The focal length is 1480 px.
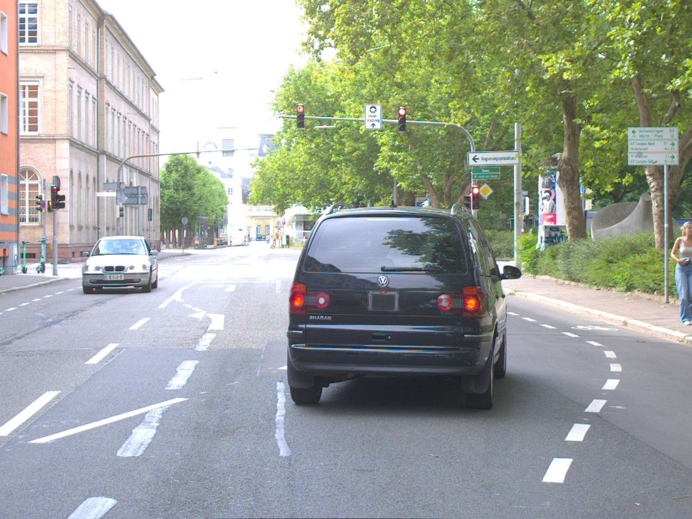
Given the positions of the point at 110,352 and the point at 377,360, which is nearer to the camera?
the point at 377,360

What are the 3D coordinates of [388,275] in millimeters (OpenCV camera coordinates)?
(336, 126, 11867)

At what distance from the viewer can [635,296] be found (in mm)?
32620

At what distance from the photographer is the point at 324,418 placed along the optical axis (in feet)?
39.9

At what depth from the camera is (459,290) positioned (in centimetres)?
1187

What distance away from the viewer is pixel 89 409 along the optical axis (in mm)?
12730

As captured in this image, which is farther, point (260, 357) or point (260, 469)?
point (260, 357)

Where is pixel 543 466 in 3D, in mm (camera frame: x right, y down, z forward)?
(1305, 1361, 9814)

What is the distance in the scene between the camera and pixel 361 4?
3917cm

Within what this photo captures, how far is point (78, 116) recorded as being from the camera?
70032mm

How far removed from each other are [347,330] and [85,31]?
62.9 m

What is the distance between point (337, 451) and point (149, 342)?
32.1 ft

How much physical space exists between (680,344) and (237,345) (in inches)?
258

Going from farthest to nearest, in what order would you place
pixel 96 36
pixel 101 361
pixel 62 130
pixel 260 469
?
pixel 96 36, pixel 62 130, pixel 101 361, pixel 260 469

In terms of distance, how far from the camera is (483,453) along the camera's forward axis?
1024cm

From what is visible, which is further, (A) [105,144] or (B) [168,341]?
(A) [105,144]

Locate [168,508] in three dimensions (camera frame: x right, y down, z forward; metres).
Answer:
(-0.98, 1.37, 8.22)

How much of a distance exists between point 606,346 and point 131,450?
11.1m

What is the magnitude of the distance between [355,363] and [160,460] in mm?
2473

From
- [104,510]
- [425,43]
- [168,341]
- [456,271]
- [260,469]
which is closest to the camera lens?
[104,510]

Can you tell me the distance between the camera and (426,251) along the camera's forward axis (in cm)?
1185

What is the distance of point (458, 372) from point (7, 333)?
12475 mm

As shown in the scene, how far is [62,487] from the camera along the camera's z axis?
8.79m
